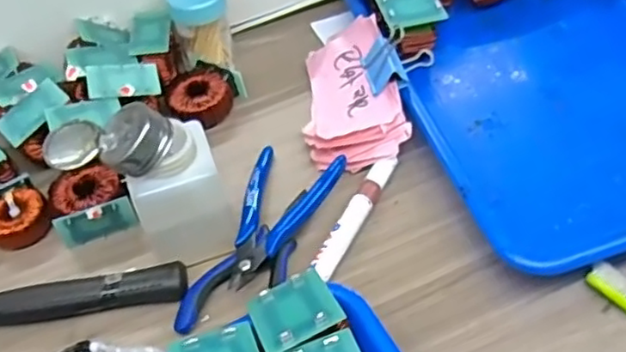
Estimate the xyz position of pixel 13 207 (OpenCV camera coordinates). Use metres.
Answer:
(-0.208, 0.022, 0.456)

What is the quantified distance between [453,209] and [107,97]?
256 mm

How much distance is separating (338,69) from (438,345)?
0.238m

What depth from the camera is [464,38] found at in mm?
558

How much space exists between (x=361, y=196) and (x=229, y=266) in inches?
3.97

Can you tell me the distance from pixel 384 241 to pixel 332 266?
4.2 centimetres

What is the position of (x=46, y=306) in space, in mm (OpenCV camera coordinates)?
(-164, 81, 404)

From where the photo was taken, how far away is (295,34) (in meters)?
0.587

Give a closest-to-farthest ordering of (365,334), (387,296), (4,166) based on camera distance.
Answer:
(365,334) < (387,296) < (4,166)

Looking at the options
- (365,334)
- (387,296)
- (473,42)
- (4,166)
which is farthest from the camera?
(473,42)

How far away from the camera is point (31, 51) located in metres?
0.512

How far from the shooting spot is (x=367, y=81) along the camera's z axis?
496mm

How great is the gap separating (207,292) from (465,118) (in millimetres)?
233

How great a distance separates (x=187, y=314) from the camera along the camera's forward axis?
39.9cm

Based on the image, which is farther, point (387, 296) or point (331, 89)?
point (331, 89)

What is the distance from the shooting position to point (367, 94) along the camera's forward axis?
0.491m

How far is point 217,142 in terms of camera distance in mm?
511

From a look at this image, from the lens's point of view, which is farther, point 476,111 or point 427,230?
point 476,111

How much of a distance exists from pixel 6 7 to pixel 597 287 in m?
0.452

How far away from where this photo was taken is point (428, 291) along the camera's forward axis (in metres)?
0.409

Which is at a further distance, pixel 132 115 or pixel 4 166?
pixel 4 166

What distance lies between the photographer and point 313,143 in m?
0.475

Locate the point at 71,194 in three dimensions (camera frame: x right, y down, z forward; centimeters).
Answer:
(-16.6, 1.3, 45.1)
